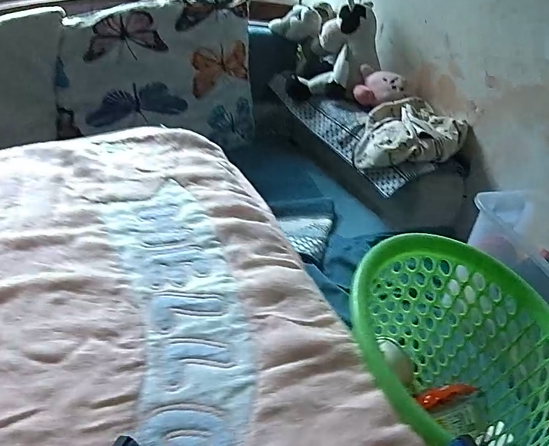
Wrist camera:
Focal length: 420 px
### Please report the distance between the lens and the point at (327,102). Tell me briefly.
Its depth is about 125.2 centimetres.

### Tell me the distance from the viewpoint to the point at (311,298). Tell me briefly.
About 33.1 centimetres.

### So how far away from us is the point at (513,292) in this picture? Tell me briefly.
That's 42.1 centimetres.

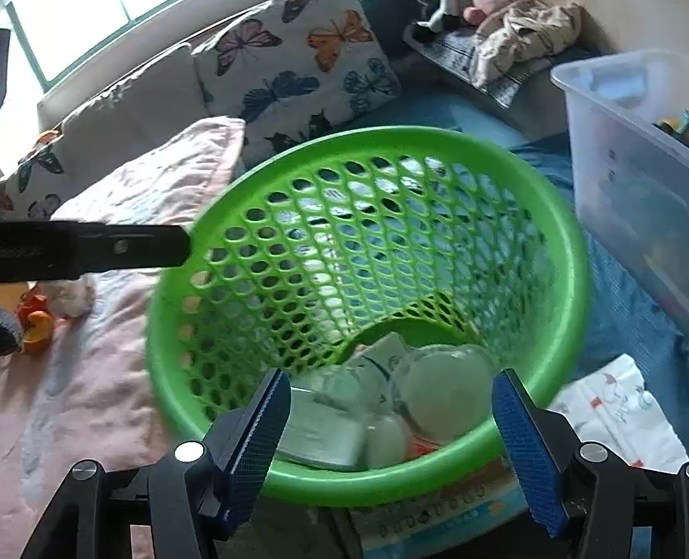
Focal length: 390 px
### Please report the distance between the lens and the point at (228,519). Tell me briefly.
Its depth is about 6.5 centimetres.

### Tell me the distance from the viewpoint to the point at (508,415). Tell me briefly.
About 9.9 centimetres.

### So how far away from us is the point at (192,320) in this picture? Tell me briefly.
That's 25.7 centimetres.

